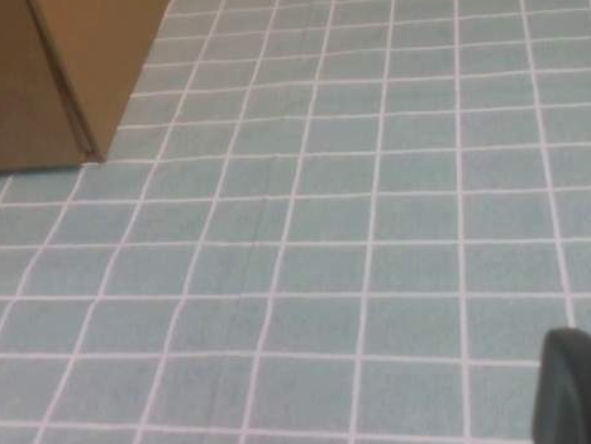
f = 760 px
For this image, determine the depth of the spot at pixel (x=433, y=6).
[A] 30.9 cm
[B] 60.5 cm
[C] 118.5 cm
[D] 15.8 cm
[B]

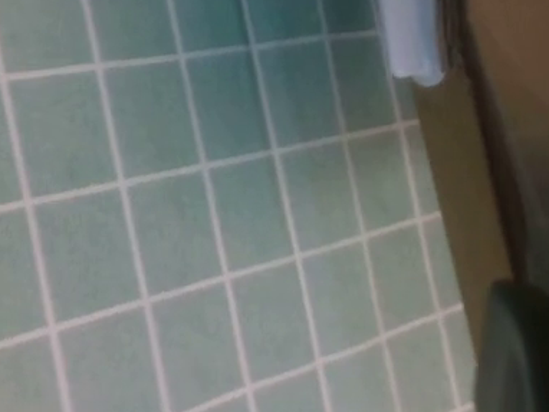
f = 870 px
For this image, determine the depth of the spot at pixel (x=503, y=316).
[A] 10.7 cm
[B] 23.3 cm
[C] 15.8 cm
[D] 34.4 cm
[A]

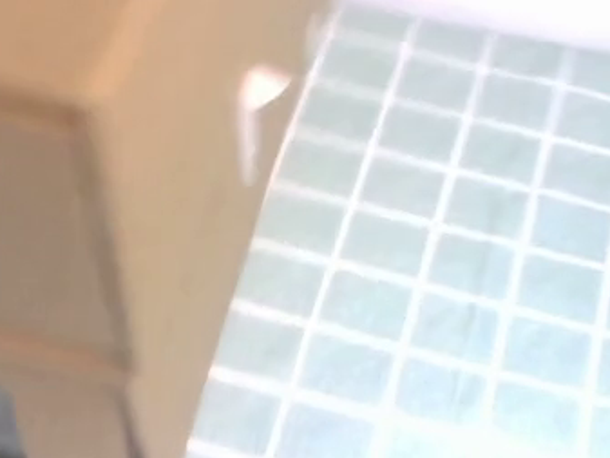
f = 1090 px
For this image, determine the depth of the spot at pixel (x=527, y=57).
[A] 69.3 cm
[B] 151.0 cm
[A]

